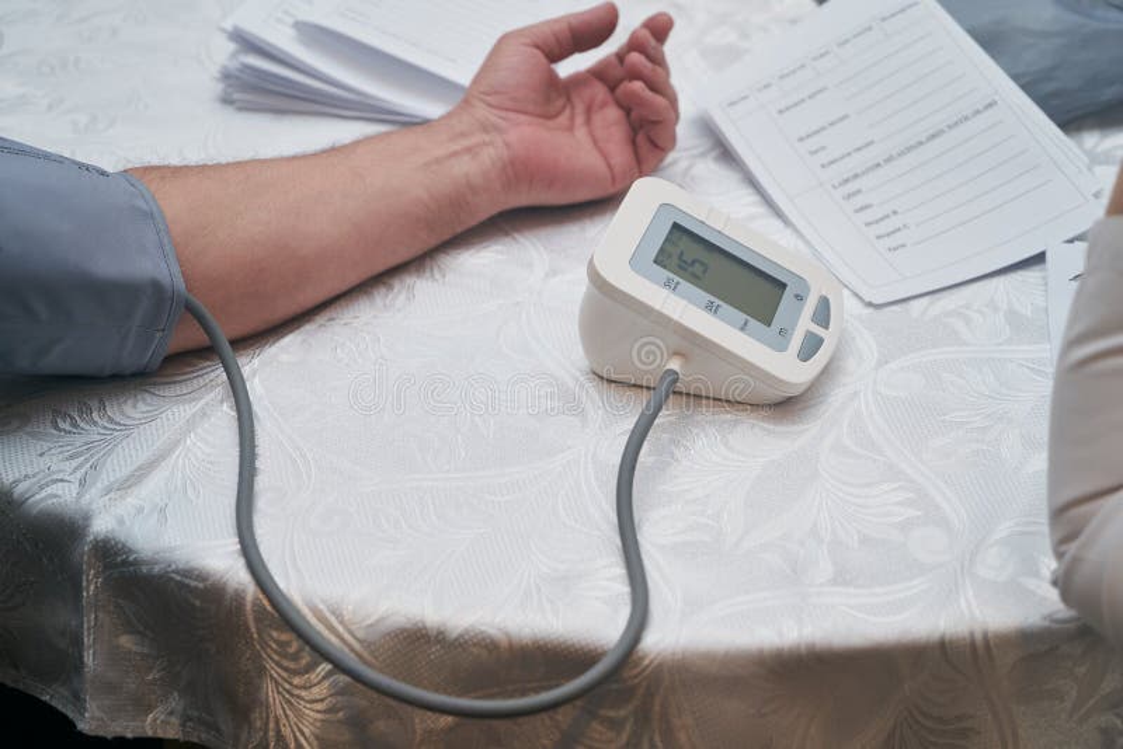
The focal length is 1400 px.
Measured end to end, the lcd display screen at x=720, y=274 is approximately 6.8 centimetres.
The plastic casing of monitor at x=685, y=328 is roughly 12.5 centimetres across.
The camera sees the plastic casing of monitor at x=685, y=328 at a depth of 68.4 centimetres.
